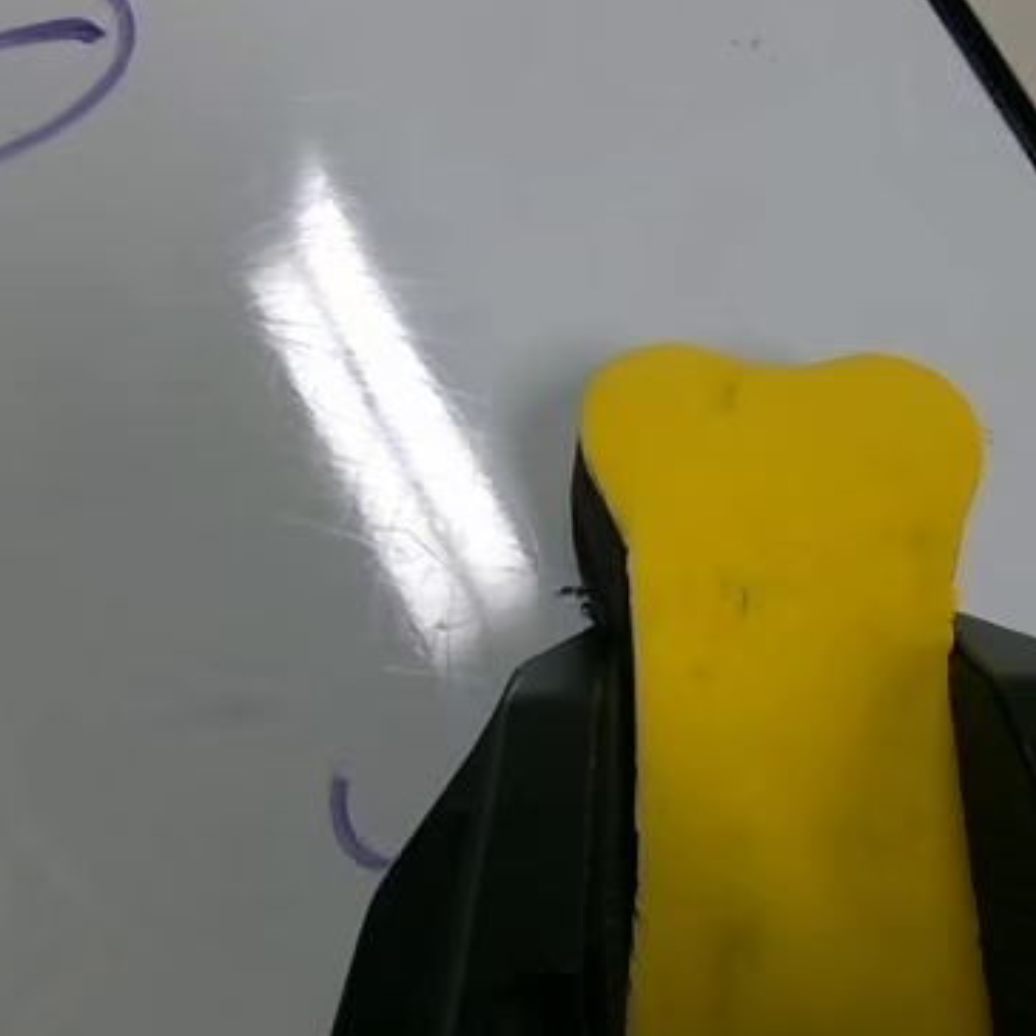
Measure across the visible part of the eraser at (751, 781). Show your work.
Real size ≈ 2.4 cm
Opposite edges: (637, 788), (958, 771)
Size in pixels = √((958 - 637)² + (788 - 771)²) = 321 px
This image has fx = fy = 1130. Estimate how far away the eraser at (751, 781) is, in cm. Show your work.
Depth = focal length · real size / size in pixels = 1130 · 2.4 / 321 = 8.4 cm
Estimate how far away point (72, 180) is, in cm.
11.9
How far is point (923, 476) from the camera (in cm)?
9.1
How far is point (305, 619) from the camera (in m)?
0.11
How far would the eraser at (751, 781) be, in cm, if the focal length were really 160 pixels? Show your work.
Depth = focal length · real size / size in pixels = 160 · 2.4 / 321 = 1.2 cm
